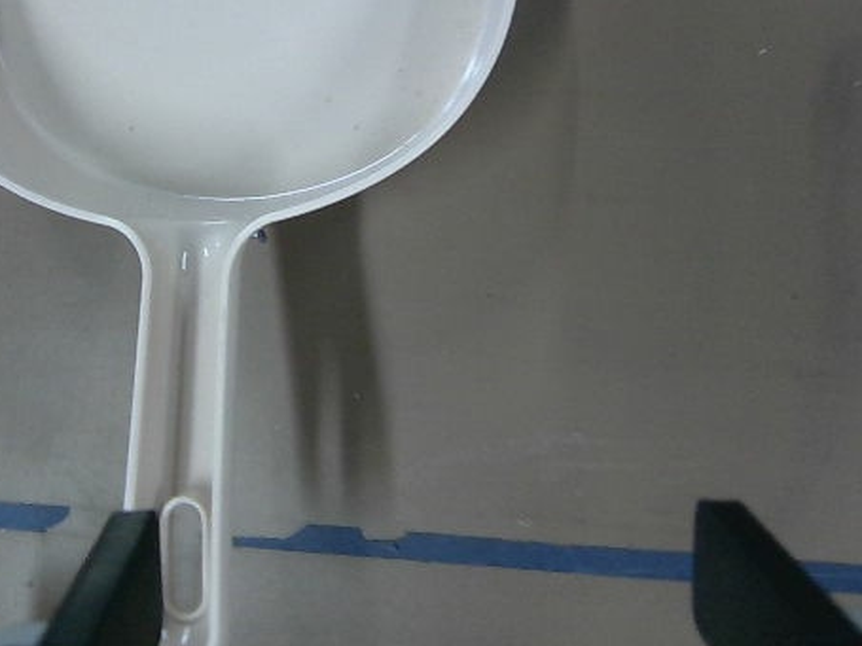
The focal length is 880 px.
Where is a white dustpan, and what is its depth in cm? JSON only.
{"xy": [184, 36], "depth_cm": 32.4}
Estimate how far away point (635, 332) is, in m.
0.297
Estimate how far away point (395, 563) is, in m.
0.296
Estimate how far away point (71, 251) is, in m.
0.321
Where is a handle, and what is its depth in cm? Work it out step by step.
Pixel: (180, 389)
Opposite edges: (129, 441), (225, 444)
Apparent size = sqrt((225 - 129)^2 + (444 - 441)^2) = 96 px
Real size: about 2.8 cm
Distance from the camera = focal length * real size / apparent size = 880 * 2.8 / 96 = 25.7 cm
